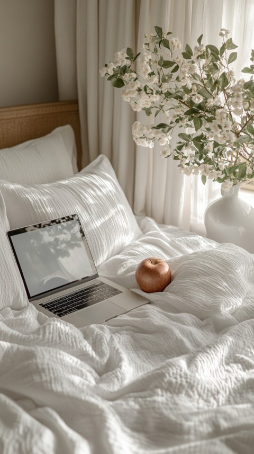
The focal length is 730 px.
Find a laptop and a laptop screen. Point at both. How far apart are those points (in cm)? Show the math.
Laptop: at (67, 274), depth ~ 189.9 cm
Laptop screen: at (52, 255), depth ~ 188.0 cm
Gap across the image ~ 6.4 cm
Depth gap = 189.9 - 188.0 = 1.9 cm
Straight-line distance = sqrt(gap across the image**2 + depth gap**2) = sqrt(6.4**2 + 1.9**2) = 6.7 cm
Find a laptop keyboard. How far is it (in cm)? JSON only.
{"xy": [80, 299], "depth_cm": 183.2}
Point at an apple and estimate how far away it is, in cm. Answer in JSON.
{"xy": [153, 275], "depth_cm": 179.3}
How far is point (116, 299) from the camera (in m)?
1.818
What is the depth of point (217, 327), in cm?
168.3
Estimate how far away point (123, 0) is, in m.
2.300
